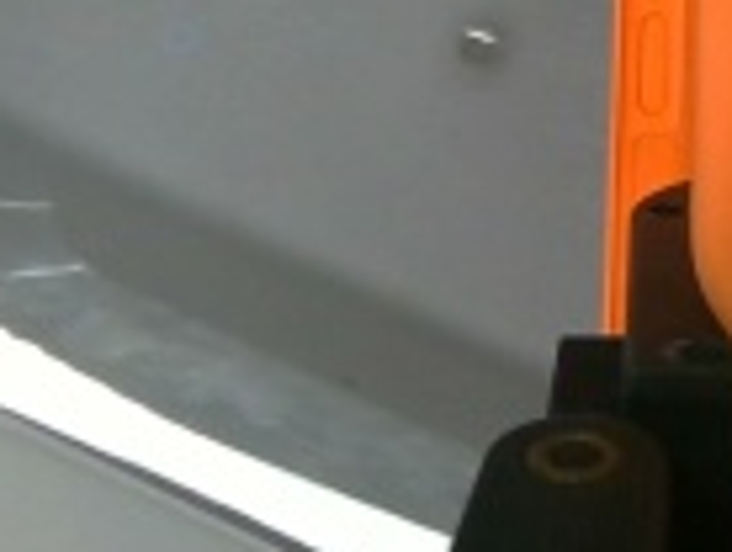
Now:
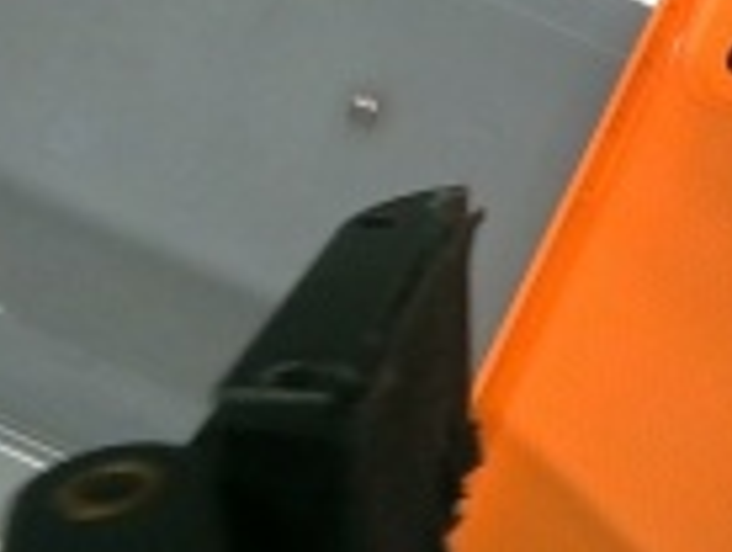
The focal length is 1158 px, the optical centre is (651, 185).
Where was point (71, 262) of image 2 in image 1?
[132, 239]
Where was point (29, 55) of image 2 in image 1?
out of view
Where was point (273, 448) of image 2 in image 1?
on the gripper
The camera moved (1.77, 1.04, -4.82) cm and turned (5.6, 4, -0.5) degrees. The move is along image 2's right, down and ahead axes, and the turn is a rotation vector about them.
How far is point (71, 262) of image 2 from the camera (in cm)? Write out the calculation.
Match in image 1: (132, 239)
Lens distortion: small
With the camera's turn undone = (132, 239) rotated by (-5.6, -4, 0.5) degrees = (25, 352)
Shift in y = 352 - 262 = 90 px
Pixels from centre = 352 - 185 = 167 px
Depth = (focal length * move down - pixels from centre * move ahead) / shift = (1158 * 1.04 - 167 * (-4.82)) / 90 = (1204.32 - (-804.94)) / 90 = 2009.26 / 90 = 22.3 cm
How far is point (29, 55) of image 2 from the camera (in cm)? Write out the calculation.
Match in image 1: out of view, so can't triangulate
Estimated depth ~ 22.9 cm
